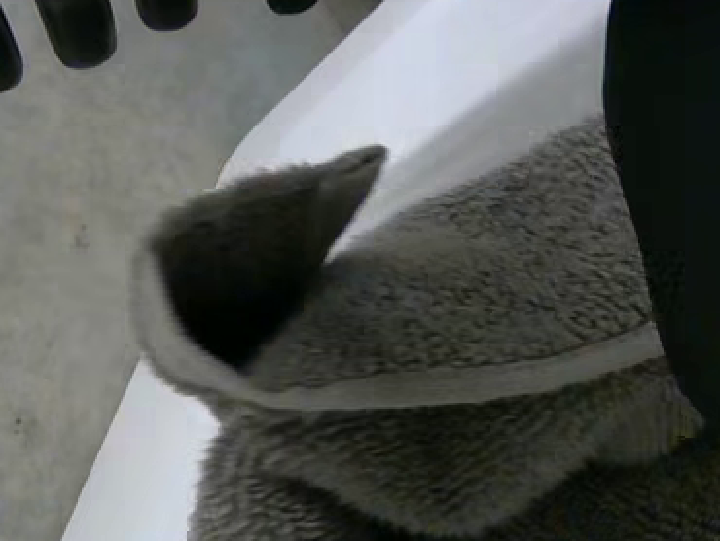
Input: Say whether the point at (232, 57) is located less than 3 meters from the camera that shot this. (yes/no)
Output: Yes.
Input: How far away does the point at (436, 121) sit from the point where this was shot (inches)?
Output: Approx. 19.1 inches.
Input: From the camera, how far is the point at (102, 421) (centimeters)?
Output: Approx. 70.8 centimeters.
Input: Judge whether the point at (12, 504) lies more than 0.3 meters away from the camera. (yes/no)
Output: Yes.
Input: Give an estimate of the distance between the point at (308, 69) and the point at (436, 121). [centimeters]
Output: Approx. 70.6 centimeters.
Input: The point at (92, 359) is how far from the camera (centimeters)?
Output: Approx. 72.8 centimeters.
